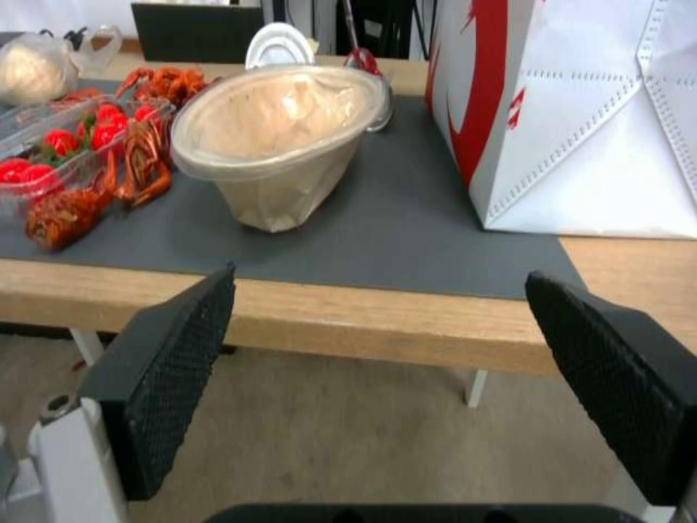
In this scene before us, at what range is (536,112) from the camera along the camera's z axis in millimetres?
249

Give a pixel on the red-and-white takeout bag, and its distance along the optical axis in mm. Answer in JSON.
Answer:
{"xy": [581, 109], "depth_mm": 249}

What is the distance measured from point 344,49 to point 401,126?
92.20 inches

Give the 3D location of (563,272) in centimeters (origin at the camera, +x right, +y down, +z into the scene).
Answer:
(15.6, 0.5, 25.6)

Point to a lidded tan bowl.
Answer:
(280, 138)

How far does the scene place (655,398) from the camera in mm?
71

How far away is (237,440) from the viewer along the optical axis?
102.6 centimetres

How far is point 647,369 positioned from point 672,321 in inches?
8.34

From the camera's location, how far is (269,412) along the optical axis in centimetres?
108.7

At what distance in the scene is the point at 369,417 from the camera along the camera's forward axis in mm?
1095

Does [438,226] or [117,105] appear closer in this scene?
[438,226]

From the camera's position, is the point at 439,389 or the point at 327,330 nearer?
the point at 327,330

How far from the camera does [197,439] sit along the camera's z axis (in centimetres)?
102.1

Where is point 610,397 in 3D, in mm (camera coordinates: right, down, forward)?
(62, 24, 83)

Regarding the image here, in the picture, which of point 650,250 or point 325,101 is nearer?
point 650,250

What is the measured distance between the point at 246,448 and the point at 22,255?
2.799ft

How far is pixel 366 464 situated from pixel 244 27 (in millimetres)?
876

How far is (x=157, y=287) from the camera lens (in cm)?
24.2

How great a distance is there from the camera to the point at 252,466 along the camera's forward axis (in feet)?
3.219
